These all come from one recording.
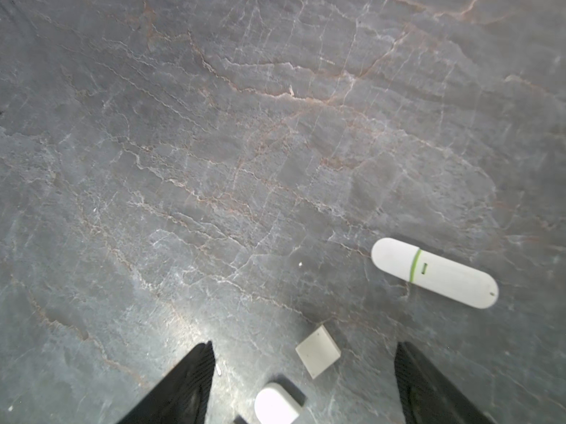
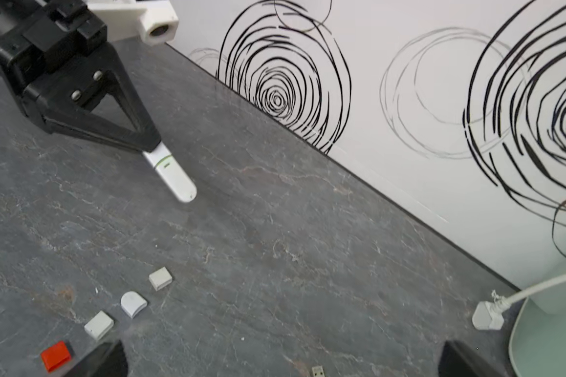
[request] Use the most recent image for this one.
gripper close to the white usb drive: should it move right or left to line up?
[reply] left
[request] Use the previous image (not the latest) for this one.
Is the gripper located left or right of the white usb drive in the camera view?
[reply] left
